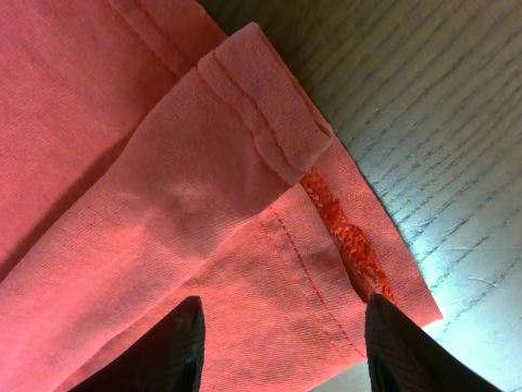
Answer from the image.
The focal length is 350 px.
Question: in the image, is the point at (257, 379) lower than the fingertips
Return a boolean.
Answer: True.

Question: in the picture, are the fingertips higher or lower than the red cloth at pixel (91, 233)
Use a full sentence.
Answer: The fingertips are lower in the picture.

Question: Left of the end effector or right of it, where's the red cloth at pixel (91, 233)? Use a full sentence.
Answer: To center on the red cloth at pixel (91, 233), the arm must translate left.

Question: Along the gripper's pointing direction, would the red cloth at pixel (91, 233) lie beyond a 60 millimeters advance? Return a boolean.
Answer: False

